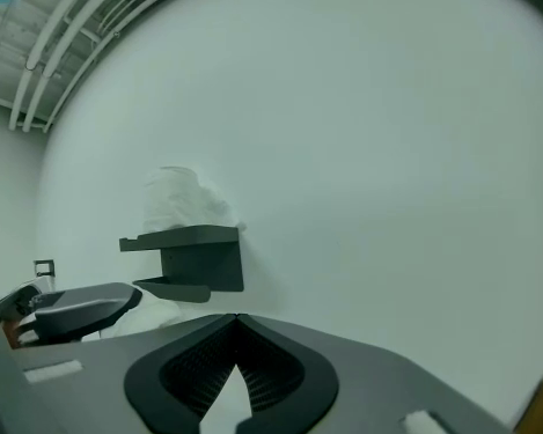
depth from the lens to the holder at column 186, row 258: 261 millimeters.
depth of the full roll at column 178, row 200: 200 millimeters.
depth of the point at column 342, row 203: 222 millimeters.
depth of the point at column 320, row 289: 216 millimeters.
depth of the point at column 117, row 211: 327 millimeters.
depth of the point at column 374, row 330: 193 millimeters.
